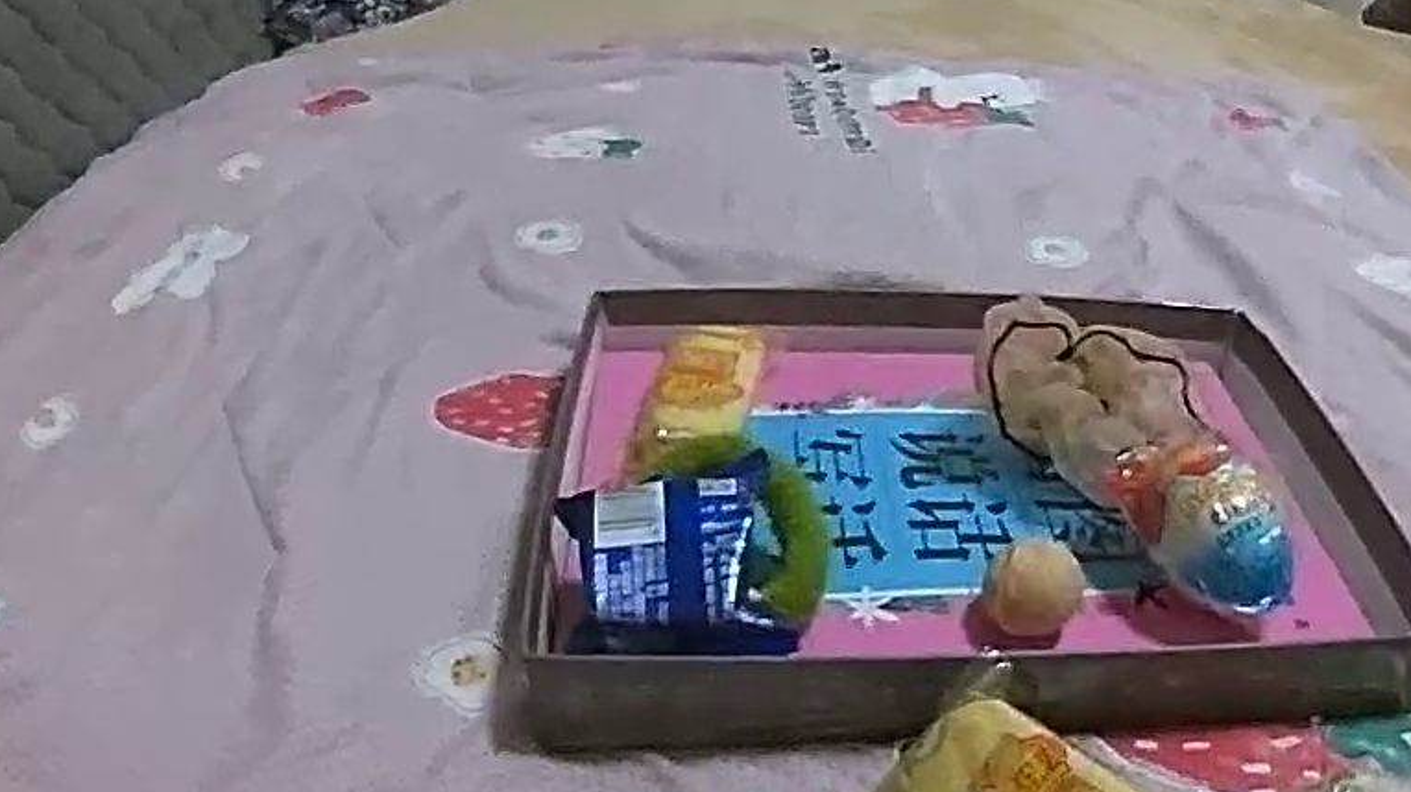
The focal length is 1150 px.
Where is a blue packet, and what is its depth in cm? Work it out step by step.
Position in the image: (663, 556)
Endpoints: (580, 590), (767, 553)
Apparent size = √((767 − 580)² + (590 − 553)²) = 191 px
Physical size ≈ 5.8 cm
Depth = focal length × physical size ÷ apparent size = 1150 × 5.8 ÷ 191 = 34.9 cm
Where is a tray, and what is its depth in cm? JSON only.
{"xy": [868, 373], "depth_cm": 50.1}
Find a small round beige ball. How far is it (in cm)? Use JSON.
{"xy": [1033, 589], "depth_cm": 36.2}
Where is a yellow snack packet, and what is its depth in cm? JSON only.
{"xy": [704, 381], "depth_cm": 43.9}
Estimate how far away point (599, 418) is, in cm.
45.6
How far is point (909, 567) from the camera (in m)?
0.401
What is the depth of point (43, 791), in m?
0.277
